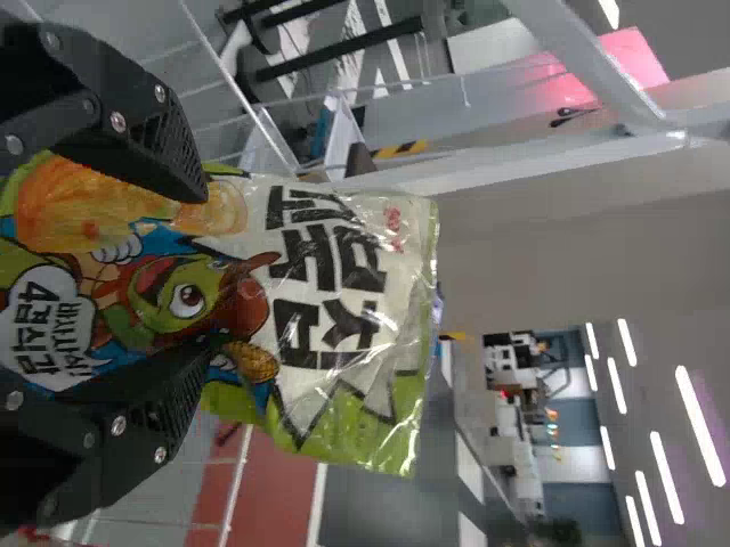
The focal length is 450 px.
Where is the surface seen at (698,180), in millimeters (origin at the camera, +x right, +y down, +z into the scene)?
(1106, -305, 1499)

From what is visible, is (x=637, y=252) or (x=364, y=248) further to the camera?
(x=637, y=252)

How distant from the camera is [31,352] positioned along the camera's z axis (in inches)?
6.34

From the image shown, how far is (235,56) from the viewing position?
2102 mm

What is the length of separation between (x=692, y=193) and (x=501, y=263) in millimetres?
684

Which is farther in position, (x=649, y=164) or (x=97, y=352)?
(x=649, y=164)

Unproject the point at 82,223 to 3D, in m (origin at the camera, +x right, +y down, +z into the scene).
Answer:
(-0.114, -0.019, 0.176)

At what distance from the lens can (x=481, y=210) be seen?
1.758 metres

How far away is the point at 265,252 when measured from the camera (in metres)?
0.173

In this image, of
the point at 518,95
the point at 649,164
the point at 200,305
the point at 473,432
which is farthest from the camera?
the point at 473,432

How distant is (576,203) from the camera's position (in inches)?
64.29

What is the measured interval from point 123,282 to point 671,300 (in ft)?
7.148

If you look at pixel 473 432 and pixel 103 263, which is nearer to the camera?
pixel 103 263

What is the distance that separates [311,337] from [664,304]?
2.145 meters

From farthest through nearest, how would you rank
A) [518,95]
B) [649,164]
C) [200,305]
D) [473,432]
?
[473,432]
[518,95]
[649,164]
[200,305]

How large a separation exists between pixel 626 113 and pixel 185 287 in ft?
0.740

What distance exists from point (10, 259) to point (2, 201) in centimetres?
2.4

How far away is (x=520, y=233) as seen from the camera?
1.705m

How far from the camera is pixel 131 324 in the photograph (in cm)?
16.6

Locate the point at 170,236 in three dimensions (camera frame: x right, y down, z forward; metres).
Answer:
(-0.080, -0.014, 0.181)

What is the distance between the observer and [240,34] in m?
2.152

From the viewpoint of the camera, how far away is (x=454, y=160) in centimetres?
27.3

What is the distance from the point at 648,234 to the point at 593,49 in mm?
1701
